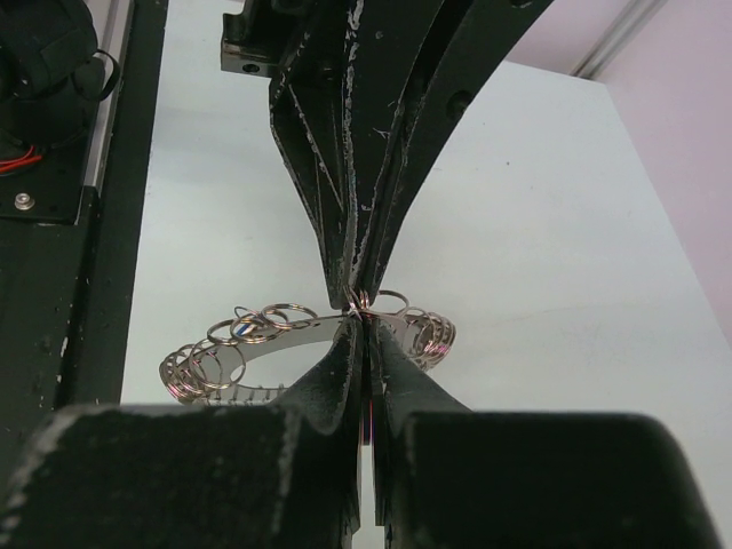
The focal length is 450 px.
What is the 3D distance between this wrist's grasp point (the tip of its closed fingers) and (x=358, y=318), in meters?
0.010

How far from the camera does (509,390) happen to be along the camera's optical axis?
44.3cm

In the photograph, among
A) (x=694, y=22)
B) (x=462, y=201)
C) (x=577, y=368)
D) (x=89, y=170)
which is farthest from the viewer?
(x=694, y=22)

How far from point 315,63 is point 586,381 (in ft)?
1.489

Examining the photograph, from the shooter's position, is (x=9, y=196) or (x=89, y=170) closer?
(x=9, y=196)

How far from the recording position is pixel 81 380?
0.335m

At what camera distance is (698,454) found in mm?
480

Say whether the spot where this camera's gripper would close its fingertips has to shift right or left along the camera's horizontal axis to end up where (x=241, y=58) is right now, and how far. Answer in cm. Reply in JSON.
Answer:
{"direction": "left", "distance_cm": 4.4}

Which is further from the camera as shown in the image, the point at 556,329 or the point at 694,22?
the point at 694,22

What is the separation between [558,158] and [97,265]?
0.588 m

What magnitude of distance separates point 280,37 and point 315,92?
0.081 ft

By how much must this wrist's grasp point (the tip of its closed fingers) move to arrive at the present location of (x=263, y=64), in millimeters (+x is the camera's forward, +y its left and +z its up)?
(11, 38, 94)

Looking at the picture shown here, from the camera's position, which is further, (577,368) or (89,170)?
(577,368)

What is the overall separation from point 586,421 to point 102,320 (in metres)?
0.403

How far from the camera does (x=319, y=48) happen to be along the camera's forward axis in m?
0.138

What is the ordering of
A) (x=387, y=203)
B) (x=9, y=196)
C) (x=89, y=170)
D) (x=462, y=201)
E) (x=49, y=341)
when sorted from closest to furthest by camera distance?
(x=387, y=203) < (x=49, y=341) < (x=9, y=196) < (x=89, y=170) < (x=462, y=201)

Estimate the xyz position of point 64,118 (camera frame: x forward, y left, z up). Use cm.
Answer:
(38.3, 26.5, 13.8)

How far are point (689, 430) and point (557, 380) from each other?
0.171 meters

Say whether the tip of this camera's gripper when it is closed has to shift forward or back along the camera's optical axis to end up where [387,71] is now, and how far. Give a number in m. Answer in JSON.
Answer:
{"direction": "back", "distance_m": 0.031}

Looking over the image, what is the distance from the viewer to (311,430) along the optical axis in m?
0.042

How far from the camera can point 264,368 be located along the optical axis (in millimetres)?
380

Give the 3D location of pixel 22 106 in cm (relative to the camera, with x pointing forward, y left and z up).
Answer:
(35.3, 27.8, 13.6)

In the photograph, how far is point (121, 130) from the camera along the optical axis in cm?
44.7

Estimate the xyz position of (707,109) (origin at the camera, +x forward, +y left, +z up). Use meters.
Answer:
(0.606, -0.462, 0.231)

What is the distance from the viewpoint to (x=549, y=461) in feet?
0.104

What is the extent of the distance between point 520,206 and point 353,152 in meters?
0.483

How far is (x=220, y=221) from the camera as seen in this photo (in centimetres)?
42.9
